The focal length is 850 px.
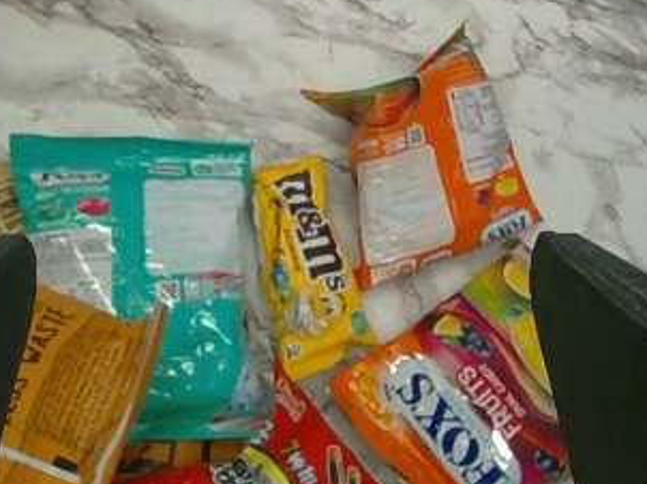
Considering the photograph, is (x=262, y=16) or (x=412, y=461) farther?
(x=262, y=16)

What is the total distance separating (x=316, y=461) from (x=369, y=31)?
0.30 m

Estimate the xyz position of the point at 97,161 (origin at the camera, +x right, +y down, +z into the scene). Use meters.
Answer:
(-0.129, -0.046, 0.478)

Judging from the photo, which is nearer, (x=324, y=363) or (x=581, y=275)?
(x=581, y=275)

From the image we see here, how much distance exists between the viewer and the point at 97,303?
1.467 feet

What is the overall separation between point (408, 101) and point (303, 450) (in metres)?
0.21

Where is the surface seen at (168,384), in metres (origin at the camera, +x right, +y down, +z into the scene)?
(-0.080, 0.073, 0.447)

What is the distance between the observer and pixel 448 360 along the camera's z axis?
495 millimetres

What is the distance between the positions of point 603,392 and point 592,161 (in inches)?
20.10

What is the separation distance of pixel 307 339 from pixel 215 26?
220 mm

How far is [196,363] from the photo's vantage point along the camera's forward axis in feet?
1.48

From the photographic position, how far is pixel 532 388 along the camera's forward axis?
49.5 centimetres

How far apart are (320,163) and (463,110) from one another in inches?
3.77

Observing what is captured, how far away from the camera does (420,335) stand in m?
0.50

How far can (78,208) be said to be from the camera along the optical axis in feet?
1.52

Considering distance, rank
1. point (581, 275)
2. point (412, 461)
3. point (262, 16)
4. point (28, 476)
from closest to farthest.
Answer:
1. point (581, 275)
2. point (28, 476)
3. point (412, 461)
4. point (262, 16)

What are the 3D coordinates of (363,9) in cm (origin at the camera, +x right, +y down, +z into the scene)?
(2.8, -16.6, 59.0)

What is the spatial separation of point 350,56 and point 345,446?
0.841 ft

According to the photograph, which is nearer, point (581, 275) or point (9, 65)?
point (581, 275)

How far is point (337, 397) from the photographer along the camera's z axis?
0.49 meters

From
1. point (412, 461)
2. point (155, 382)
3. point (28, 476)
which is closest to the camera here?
point (28, 476)

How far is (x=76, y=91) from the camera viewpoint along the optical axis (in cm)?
51.7

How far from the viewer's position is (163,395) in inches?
17.58
